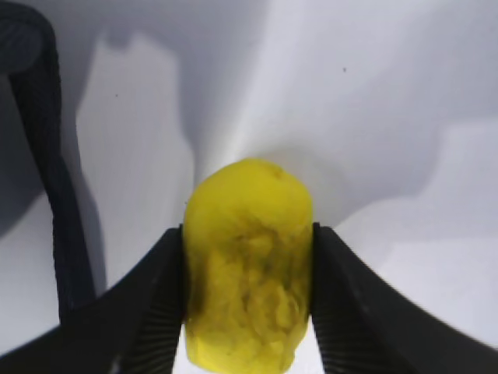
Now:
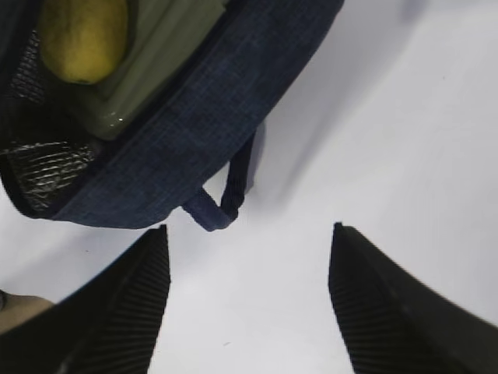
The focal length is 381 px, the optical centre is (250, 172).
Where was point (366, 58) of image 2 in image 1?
[210, 64]
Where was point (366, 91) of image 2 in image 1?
[227, 123]
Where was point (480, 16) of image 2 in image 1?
out of view
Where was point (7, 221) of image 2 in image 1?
out of view
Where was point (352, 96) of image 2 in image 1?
[207, 136]
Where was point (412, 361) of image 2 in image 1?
on the gripper
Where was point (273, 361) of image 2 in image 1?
out of view
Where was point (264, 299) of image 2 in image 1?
out of view
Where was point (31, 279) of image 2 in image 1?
out of view
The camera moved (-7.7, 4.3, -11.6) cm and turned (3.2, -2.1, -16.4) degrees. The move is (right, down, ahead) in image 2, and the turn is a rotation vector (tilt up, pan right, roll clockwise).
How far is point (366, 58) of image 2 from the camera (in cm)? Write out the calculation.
Same point in image 1: (210, 64)
Lens distortion: small
With the camera's turn undone = (210, 64) rotated by (-3.2, 2.1, 16.4) degrees = (253, 82)
Shift in x = 253 - 366 = -113 px
Pixels from centre = 253 - 250 = 3 px
Depth = (focal length * move right - pixels from centre * move ahead) / shift = (381 * (-7.7) - 3 * (-11.6)) / (-113) = (-2933.7 - (-34.8)) / (-113) = -2898.9 / (-113) = 25.7 cm
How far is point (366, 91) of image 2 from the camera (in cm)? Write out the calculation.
Same point in image 1: (227, 123)
Lens distortion: small
With the camera's turn undone = (227, 123) rotated by (-3.2, 2.1, 16.4) degrees = (253, 142)
Shift in x = 253 - 366 = -113 px
Pixels from centre = 253 - 250 = 3 px
Depth = (focal length * move right - pixels from centre * move ahead) / shift = (381 * (-7.7) - 3 * (-11.6)) / (-113) = (-2933.7 - (-34.8)) / (-113) = -2898.9 / (-113) = 25.7 cm
